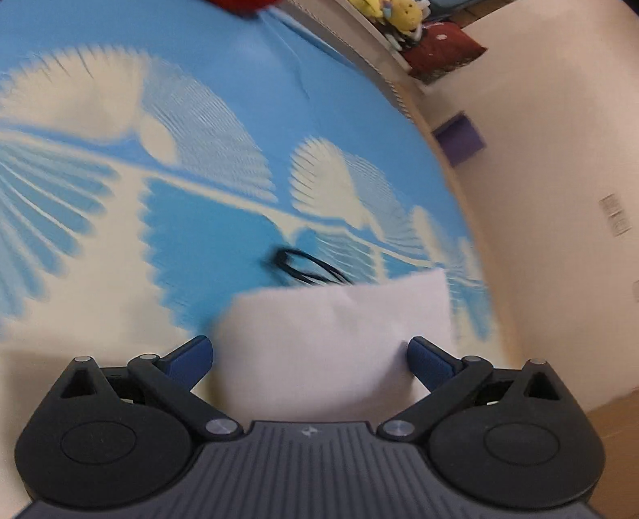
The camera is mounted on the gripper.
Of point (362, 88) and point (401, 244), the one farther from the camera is point (362, 88).
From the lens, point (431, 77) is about 115.7 cm away.
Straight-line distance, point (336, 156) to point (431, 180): 51.5 cm.
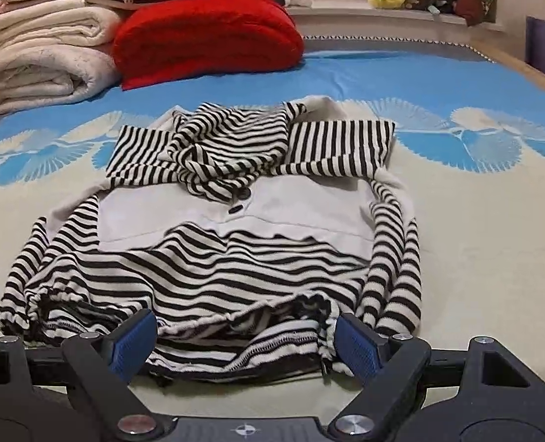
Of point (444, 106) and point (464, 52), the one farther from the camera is point (464, 52).
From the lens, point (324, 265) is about 38.7 cm away.
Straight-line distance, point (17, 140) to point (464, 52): 166.8 cm.
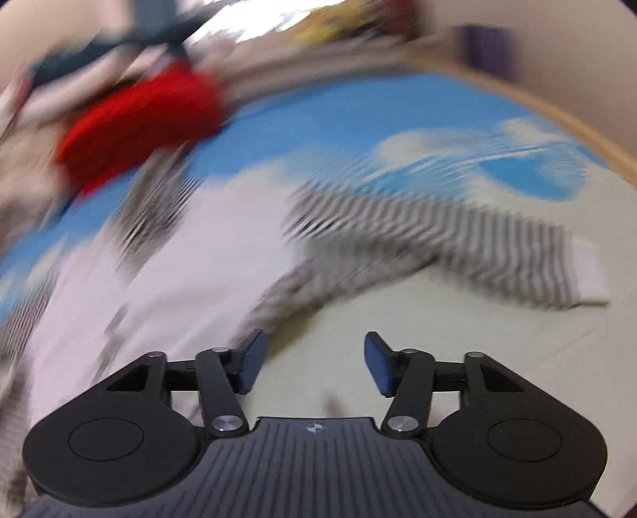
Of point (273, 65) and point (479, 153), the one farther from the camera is point (273, 65).
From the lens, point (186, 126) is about 74.2 cm away.
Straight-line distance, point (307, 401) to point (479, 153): 48.9 cm.
